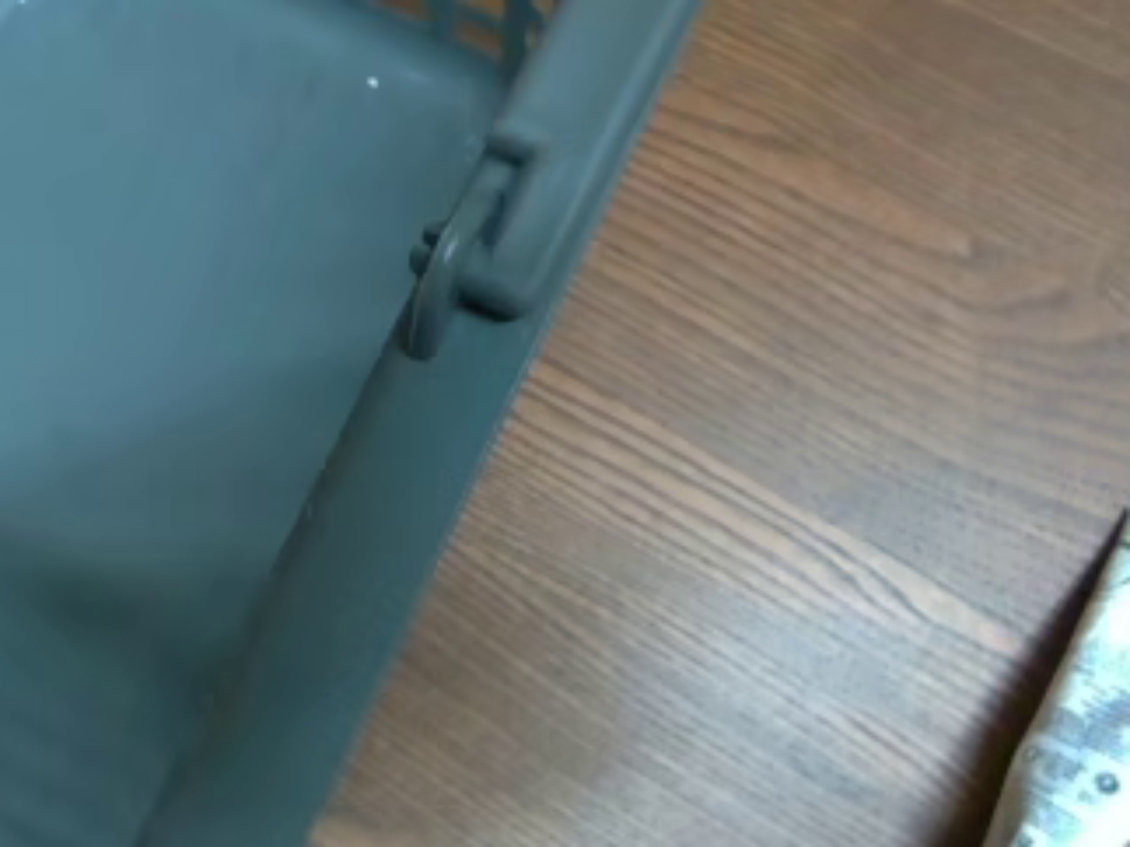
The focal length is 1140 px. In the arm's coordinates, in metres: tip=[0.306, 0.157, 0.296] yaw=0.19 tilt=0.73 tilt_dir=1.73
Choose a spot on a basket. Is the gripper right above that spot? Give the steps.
Basket: at (54, 36)
Going straight down, the gripper lands at: (528, 664)
Error right in the image ≈ -0.179 m
Error up in the image ≈ 0.221 m
Image right, in the arm's axes = (cos(yaw), sin(yaw)) = (cos(0.19), sin(0.19)) = (0.982, 0.189)
Image up, in the arm's axes = (-sin(yaw), cos(yaw)) = (-0.189, 0.982)
Move = error right × image right + error up × image up = -0.179 × (0.982, 0.189) + 0.221 × (-0.189, 0.982) = (-0.218, 0.183) m
Target = tip + move = (0.306, 0.157) + (-0.218, 0.183) = (0.088, 0.340) m
Length of the move = √((-0.218)² + 0.183²) = 0.285 m
Lined up (within 0.02 m)? 0.285 ≥ 0.02, so no
